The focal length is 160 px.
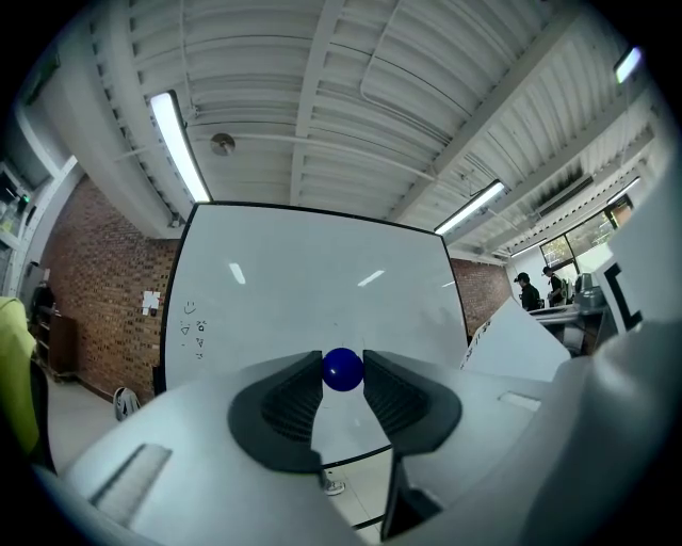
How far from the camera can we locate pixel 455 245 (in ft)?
10.666

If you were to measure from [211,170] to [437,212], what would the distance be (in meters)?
3.073

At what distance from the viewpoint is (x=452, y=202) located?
2.008 metres

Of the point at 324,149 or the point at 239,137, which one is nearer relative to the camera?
the point at 239,137

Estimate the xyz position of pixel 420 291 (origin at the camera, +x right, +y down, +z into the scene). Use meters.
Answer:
(0.324, 0.077, 0.609)

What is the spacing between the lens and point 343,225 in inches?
23.52

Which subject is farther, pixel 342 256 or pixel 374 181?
pixel 374 181

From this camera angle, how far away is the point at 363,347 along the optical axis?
46.3 cm

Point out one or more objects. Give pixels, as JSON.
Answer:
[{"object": "small blue ball", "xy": [343, 370]}]

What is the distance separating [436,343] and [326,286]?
1.599ft

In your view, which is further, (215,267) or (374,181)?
(374,181)

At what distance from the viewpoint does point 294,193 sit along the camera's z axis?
1.720 meters

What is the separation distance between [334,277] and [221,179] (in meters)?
1.890

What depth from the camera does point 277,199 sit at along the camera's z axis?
1847 millimetres

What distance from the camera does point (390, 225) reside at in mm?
682

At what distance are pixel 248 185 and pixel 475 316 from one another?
4.712 m

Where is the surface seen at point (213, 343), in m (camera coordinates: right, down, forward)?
(-0.331, 0.187, 0.337)

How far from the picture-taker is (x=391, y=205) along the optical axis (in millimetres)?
2143
